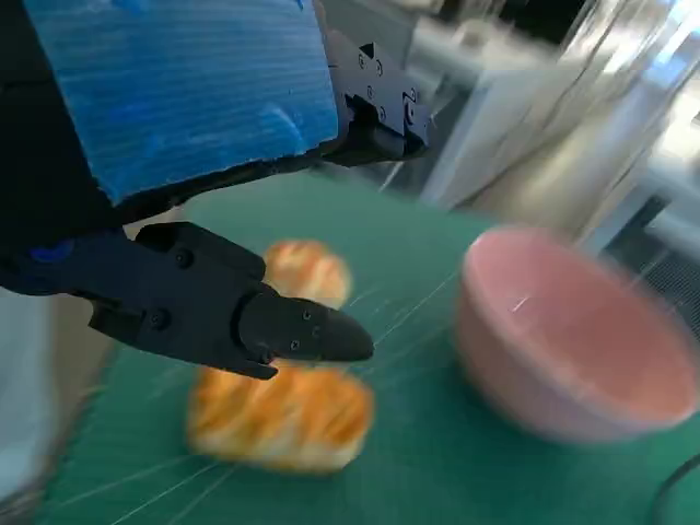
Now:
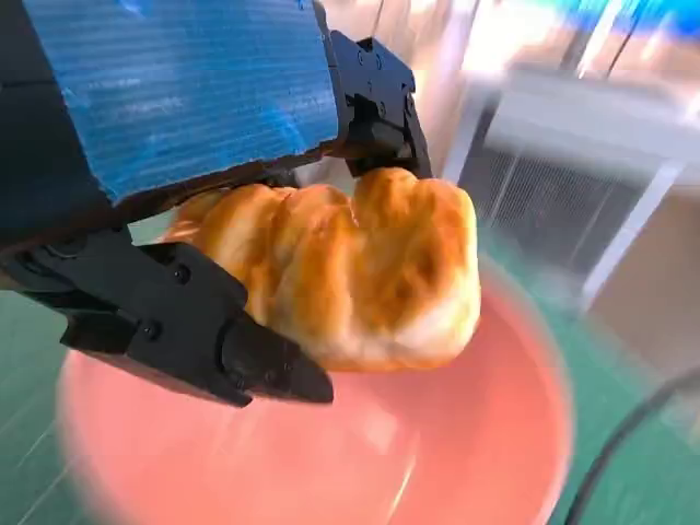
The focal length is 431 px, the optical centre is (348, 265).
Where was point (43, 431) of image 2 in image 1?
[361, 306]
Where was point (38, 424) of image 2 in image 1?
[358, 302]
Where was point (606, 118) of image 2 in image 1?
out of view
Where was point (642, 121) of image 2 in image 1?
out of view
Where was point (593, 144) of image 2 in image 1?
out of view
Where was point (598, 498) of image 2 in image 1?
[674, 484]
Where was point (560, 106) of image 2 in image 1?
out of view
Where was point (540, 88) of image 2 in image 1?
out of view
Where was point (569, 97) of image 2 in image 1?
out of view
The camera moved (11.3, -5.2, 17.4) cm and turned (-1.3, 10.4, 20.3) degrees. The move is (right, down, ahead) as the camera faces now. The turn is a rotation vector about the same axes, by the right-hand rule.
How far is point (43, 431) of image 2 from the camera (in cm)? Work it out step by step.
Same point in image 1: (361, 306)
Lens distortion: small
With the camera's turn undone = (361, 306) rotated by (1.3, -10.4, -20.3) degrees = (296, 303)
Disparity in x = 296 - 43 = 253 px
Pixels from centre = 296 - 348 = -52 px
Depth = (focal length * move right - pixels from centre * move ahead) / disparity = (431 * 11.3 - (-52) * 17.4) / 253 = (4870.3 - (-904.8)) / 253 = 5775.1 / 253 = 22.8 cm
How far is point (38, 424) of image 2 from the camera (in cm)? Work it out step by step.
Same point in image 1: (358, 302)
Lens distortion: small
With the camera's turn undone = (358, 302) rotated by (1.3, -10.4, -20.3) degrees = (292, 301)
Disparity in x = 292 - 38 = 254 px
Pixels from centre = 292 - 348 = -56 px
Depth = (focal length * move right - pixels from centre * move ahead) / disparity = (431 * 11.3 - (-56) * 17.4) / 254 = (4870.3 - (-974.4)) / 254 = 5844.7 / 254 = 23.0 cm
